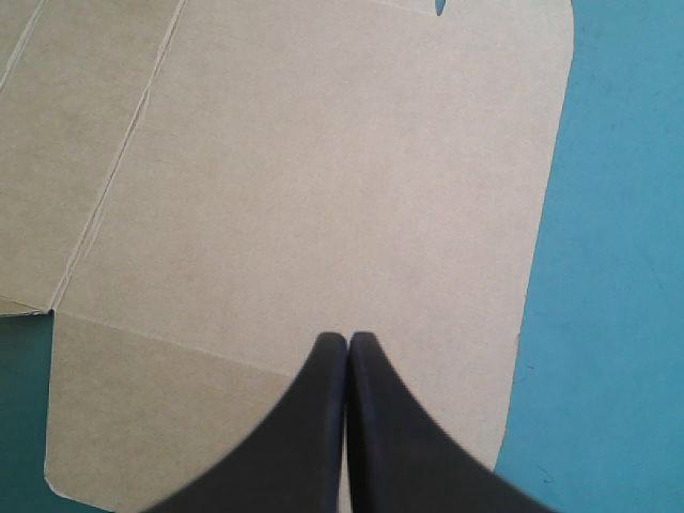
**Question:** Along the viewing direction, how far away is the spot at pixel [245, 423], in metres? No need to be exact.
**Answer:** Looking through the camera, the spot at pixel [245, 423] is about 0.31 m away.

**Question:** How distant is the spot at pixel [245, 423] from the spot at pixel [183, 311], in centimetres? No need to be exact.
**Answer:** Between the spot at pixel [183, 311] and the spot at pixel [245, 423], the distance is 8 cm.

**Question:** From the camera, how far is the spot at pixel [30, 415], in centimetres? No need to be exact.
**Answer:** The spot at pixel [30, 415] is at a depth of 31 cm.

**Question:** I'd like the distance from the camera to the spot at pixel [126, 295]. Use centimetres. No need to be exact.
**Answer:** In camera coordinates, the spot at pixel [126, 295] has a depth of 33 cm.

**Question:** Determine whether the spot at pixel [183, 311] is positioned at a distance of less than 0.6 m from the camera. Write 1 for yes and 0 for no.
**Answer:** 1

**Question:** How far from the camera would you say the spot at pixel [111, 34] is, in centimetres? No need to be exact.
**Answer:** The spot at pixel [111, 34] lies at roughly 38 cm from the camera.

